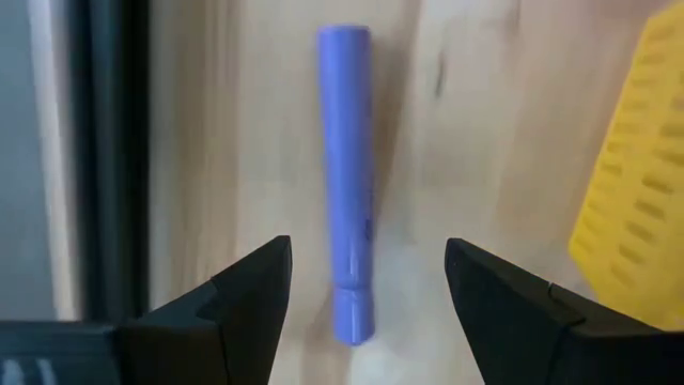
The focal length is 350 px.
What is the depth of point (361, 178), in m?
0.119
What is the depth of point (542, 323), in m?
0.065
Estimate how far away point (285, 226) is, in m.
0.142
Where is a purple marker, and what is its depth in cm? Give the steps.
Pixel: (346, 175)
Edge pixels: (343, 25), (353, 344)
Size in the image = √((353 - 343)² + (344 - 25)²) = 319 px
True size ≈ 11.4 cm
Distance from the camera = focal length · true size / size in the image = 350 · 11.4 / 319 = 12.5 cm
